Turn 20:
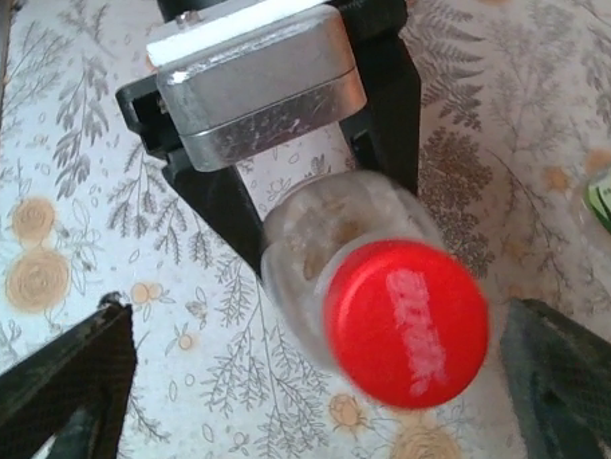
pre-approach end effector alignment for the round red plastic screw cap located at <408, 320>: 1.5 centimetres right and 0.5 centimetres up
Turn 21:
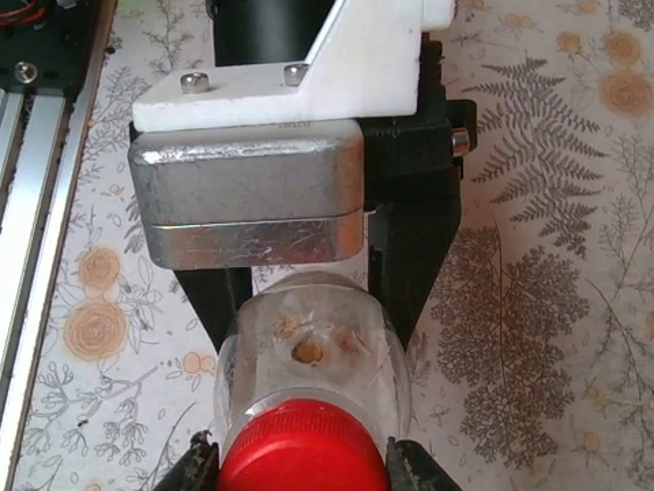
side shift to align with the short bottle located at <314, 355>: 0.4 centimetres right
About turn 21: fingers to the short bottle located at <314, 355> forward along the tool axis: 2.8 centimetres
